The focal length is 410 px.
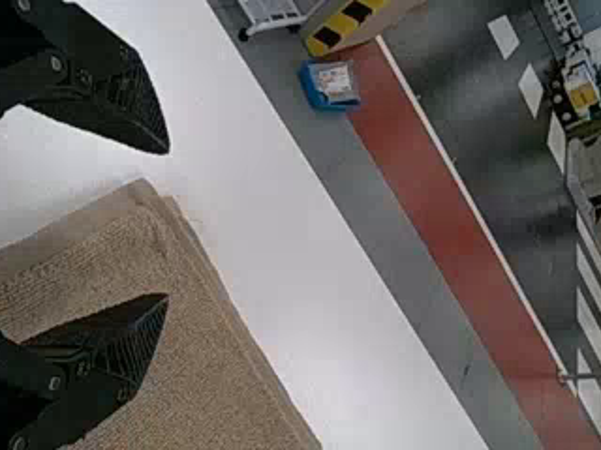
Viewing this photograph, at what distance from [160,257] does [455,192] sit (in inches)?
106.42

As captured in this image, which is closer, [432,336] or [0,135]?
[0,135]

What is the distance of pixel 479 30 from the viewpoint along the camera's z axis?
4.988 meters

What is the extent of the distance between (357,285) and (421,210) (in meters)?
1.986

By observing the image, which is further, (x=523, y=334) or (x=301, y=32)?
(x=523, y=334)

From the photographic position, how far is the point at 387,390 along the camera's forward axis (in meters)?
0.368

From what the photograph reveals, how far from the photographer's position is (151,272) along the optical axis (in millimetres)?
254

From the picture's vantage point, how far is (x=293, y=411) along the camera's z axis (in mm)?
294

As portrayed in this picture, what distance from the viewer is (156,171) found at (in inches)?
11.46

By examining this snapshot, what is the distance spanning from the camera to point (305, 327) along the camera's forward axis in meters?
0.332

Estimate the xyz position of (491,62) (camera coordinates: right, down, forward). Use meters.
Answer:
(2.338, -1.994, 4.862)

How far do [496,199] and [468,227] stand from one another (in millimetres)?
820

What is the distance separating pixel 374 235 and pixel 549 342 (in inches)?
85.02

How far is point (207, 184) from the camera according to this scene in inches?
12.38

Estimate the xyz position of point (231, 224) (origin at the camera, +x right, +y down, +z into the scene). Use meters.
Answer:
(-0.053, -0.001, 0.318)

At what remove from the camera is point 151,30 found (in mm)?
319

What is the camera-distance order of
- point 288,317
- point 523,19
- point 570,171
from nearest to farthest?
point 288,317 < point 570,171 < point 523,19

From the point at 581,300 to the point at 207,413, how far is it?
194.92 inches

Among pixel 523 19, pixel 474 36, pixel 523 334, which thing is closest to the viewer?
pixel 523 334

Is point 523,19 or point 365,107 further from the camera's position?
point 523,19

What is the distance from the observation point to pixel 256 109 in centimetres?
36.7

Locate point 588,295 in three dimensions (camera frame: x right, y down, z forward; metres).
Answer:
(3.231, 0.791, 4.403)

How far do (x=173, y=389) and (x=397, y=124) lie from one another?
237.4 cm
